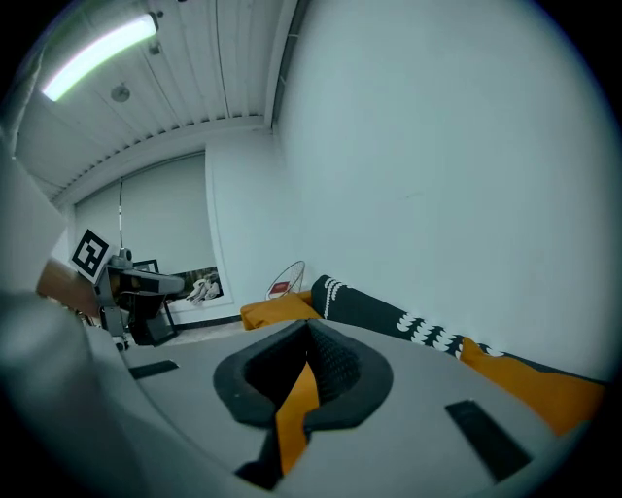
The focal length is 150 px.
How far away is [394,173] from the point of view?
0.402m

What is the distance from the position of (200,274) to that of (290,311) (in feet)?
5.596

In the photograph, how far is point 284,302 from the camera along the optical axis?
3.015ft

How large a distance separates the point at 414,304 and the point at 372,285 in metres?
0.213

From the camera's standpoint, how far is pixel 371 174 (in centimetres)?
49.9

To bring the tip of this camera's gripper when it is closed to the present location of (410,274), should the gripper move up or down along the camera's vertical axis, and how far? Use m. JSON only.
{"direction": "down", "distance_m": 0.042}

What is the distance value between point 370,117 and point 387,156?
6.99 inches

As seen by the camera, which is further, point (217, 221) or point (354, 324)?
point (217, 221)

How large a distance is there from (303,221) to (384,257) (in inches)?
38.89

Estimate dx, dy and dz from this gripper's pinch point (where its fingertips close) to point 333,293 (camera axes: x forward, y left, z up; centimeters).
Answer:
(73.4, -16.5, -23.5)

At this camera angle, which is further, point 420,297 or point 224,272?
point 224,272

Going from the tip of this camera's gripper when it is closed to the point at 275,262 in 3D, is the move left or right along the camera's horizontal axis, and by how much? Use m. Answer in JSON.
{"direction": "left", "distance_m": 0.416}

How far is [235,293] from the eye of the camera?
70.17 inches

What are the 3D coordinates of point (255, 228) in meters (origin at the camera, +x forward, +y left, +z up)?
(1.871, 0.685, 0.219)

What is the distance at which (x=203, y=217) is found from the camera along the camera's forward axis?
1798mm

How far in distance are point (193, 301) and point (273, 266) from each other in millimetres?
1168

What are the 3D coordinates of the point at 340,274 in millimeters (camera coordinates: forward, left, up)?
(870, -203, -183)

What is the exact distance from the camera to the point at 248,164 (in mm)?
1858

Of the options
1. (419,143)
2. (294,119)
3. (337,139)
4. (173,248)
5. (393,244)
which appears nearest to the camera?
(419,143)

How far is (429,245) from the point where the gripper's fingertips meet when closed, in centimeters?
41.1

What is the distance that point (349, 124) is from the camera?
21.14 inches

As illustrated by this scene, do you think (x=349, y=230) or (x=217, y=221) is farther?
(x=217, y=221)

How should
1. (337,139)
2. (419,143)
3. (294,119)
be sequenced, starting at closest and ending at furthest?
(419,143) < (337,139) < (294,119)

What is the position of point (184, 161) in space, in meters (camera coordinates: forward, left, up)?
(1.702, 1.902, 1.281)

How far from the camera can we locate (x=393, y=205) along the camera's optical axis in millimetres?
436

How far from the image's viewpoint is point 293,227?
1838 mm

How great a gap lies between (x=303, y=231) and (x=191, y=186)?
1.825 m
